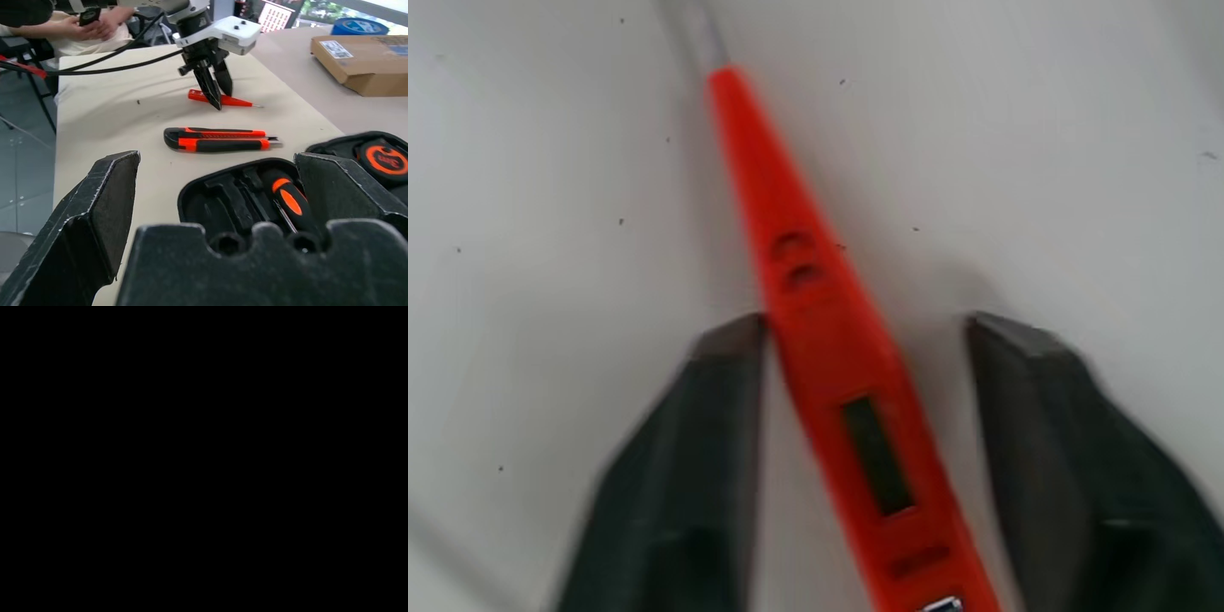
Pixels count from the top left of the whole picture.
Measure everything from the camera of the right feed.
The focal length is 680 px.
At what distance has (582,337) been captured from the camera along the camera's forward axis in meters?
0.102

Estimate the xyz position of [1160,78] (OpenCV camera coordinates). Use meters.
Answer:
(0.053, -0.035, 0.103)

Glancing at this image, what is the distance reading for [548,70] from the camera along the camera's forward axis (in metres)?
0.102

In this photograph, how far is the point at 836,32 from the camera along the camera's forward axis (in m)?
0.101

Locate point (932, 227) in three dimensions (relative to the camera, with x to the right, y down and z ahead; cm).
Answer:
(1.8, -1.2, 10.3)

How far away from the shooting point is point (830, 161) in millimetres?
103

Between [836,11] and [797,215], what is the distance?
3.3 cm

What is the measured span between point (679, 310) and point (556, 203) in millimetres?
25

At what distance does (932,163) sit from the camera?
0.337 ft

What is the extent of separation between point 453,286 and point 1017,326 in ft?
0.281

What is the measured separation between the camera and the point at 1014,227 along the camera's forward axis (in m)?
0.103

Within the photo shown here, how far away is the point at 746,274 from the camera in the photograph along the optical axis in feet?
0.334

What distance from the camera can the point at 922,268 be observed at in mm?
103
